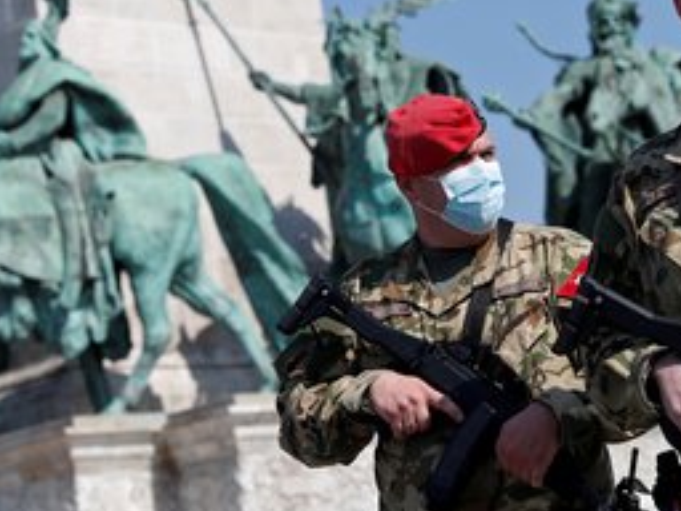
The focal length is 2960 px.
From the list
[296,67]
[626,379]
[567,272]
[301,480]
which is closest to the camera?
[626,379]

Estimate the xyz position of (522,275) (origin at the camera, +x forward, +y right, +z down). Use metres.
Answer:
(6.34, 0.39, 0.04)

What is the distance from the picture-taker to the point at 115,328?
1907 centimetres

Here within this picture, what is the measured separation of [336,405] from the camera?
6388 mm

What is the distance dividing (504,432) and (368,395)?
18.1 inches

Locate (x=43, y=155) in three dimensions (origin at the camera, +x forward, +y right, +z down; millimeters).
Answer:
(18636, -1854, -625)

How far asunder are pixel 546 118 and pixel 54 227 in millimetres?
5110

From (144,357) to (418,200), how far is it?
12351 millimetres

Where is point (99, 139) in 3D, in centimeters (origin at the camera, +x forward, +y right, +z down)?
(1909, -154, -74)

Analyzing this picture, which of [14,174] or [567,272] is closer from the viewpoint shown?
[567,272]

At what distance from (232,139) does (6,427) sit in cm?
293

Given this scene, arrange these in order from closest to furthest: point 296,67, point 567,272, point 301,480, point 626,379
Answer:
point 626,379
point 567,272
point 301,480
point 296,67

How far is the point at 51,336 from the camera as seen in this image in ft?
60.4

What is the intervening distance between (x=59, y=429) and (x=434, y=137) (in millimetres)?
11316

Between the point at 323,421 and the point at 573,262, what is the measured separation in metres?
0.64

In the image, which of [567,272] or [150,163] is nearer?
[567,272]

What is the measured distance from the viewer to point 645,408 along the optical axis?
17.4ft

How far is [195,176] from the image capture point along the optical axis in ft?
64.8

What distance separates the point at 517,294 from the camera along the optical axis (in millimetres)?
6306

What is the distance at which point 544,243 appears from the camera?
252 inches

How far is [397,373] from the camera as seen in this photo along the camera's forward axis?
6310 millimetres

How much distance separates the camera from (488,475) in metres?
6.17
